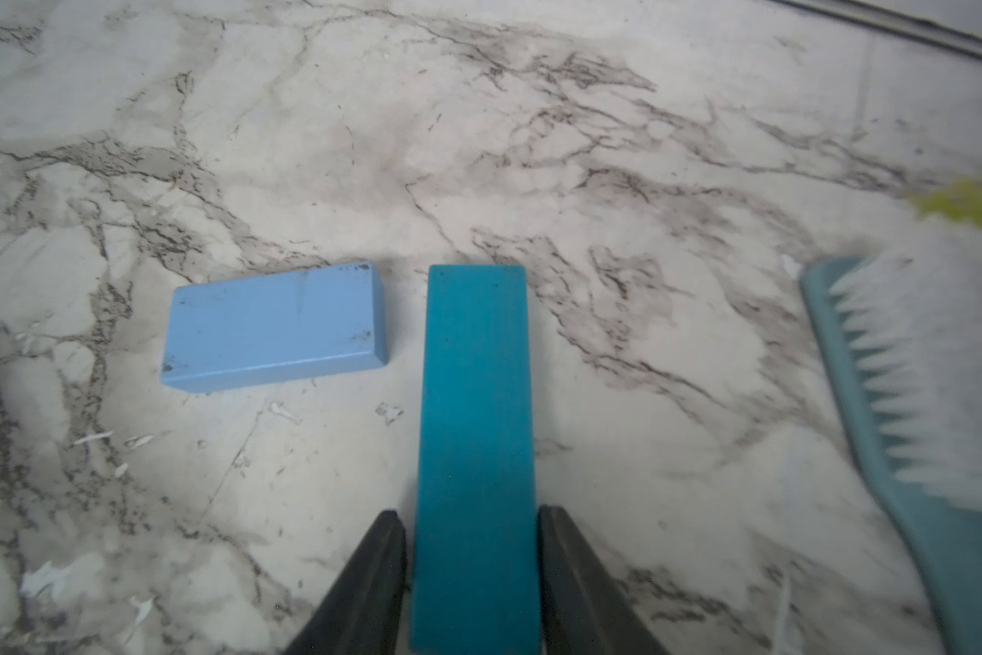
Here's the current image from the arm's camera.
The distance between the camera and the teal block at (x=474, y=588) comes out to 7.9 cm.
The off-center distance of the light-blue block at (x=285, y=326) from the gripper centerline is 5.0 cm left.
The vertical component of the light-blue block at (x=285, y=326)'s offset from the gripper axis, in the wrist image, is 4.2 cm up.
Counting only the direction the gripper points, the light-blue block at (x=285, y=326) is ahead of the jaw tips by 2.9 cm.
